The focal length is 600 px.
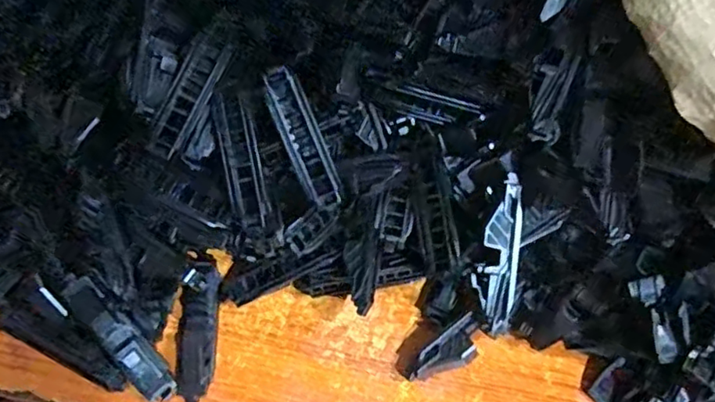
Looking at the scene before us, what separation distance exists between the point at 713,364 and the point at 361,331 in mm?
178

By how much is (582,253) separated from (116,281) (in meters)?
0.25

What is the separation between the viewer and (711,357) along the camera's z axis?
0.29 m

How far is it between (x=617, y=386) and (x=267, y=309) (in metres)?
0.20

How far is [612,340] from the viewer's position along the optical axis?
31.8 cm

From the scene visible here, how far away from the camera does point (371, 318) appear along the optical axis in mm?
345

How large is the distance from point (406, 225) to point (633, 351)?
0.13 m

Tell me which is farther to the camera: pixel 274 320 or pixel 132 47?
pixel 274 320

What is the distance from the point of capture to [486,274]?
0.30m

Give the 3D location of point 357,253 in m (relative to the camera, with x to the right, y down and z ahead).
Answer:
(0.000, 0.028, 0.327)

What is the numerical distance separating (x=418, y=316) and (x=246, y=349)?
9.9 centimetres

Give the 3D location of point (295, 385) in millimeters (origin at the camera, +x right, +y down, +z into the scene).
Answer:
(-34, 100, 329)

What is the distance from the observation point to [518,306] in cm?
33.0

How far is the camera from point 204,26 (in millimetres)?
308

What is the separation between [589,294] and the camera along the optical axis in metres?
0.32

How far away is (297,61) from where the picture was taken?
0.998 feet

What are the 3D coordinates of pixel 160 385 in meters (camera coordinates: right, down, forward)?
(-0.103, 0.096, 0.316)

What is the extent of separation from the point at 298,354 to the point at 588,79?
21.0cm

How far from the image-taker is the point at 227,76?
0.30 meters
